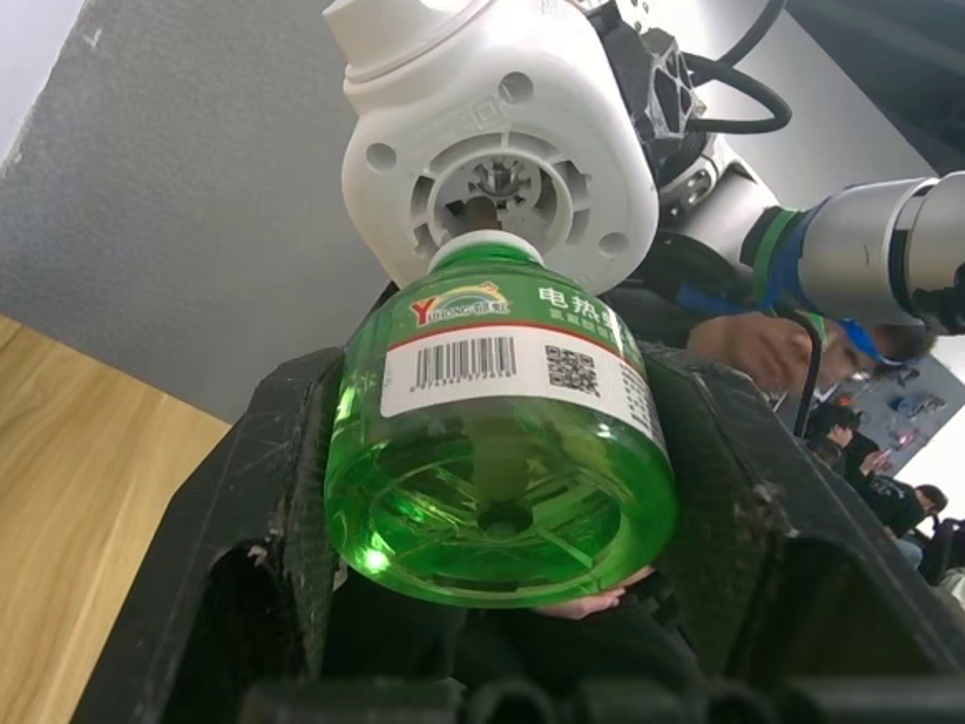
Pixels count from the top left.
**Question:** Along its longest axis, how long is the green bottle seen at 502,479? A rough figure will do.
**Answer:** The actual length of the green bottle seen at 502,479 is close to 59mm.

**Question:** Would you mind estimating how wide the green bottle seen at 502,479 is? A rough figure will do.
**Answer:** For the green bottle seen at 502,479, the width is 36mm.

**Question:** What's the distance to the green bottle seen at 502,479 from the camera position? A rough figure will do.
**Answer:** The green bottle seen at 502,479 lies at roughly 71mm from the camera.

